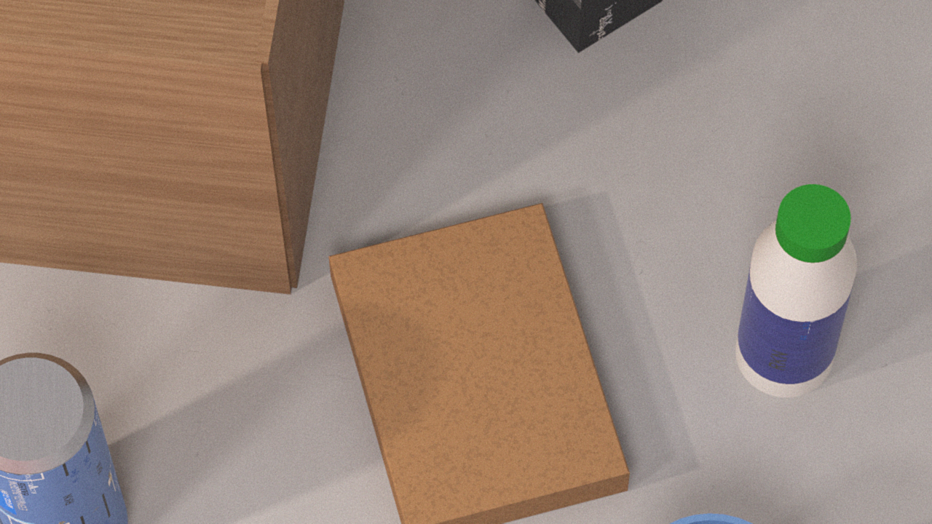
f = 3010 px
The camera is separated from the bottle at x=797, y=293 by 1.3 metres.
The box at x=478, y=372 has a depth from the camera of 1.3 metres.
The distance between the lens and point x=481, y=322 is 1.3 metres.
